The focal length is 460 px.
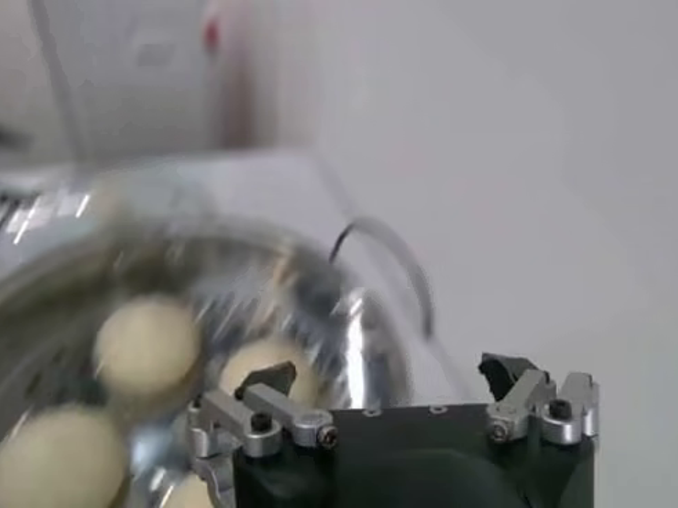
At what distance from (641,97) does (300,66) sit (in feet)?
2.214

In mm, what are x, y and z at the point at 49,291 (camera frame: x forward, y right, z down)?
(368, -228, 30)

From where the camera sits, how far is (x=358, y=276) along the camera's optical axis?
27.23 inches

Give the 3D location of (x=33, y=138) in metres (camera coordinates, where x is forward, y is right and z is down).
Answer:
(0.963, -0.622, -0.235)

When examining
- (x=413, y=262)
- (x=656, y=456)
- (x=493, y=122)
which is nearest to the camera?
(x=656, y=456)

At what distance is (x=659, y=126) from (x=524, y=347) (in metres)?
0.242

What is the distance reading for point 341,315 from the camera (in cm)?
37.5

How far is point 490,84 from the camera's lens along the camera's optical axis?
0.442m

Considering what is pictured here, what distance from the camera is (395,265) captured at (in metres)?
0.668

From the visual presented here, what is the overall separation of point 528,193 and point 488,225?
66 mm

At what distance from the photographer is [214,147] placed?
3.913 ft

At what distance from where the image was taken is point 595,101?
0.342 metres

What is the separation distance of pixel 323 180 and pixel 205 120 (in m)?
0.413

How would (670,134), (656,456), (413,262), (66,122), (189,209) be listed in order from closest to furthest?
(670,134) → (656,456) → (413,262) → (189,209) → (66,122)

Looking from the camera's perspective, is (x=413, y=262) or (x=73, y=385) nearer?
(x=73, y=385)

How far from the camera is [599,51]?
1.096ft

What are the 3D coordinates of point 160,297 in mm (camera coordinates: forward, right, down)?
(420, -161, 40)

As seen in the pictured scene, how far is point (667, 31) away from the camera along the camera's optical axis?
29.1cm

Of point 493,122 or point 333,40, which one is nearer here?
point 493,122

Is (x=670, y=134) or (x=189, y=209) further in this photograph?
(x=189, y=209)

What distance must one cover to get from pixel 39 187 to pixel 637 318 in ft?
2.543

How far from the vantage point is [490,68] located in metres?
0.440

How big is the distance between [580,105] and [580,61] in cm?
3.4
